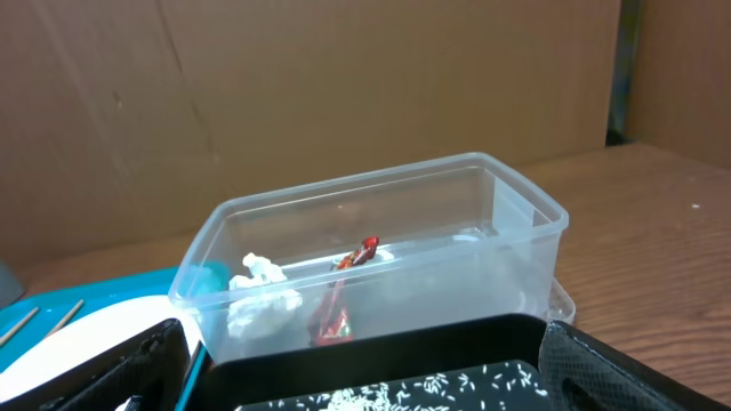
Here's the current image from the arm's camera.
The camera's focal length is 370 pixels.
What's the depth to the spot at pixel 602,176?
55.6 cm.

Is the spot at pixel 466,17 nearer to the camera than the spot at pixel 354,276, or the other way round?
The spot at pixel 354,276.

Which is nearer in depth, the spot at pixel 459,91 or the spot at pixel 410,250?
The spot at pixel 410,250.

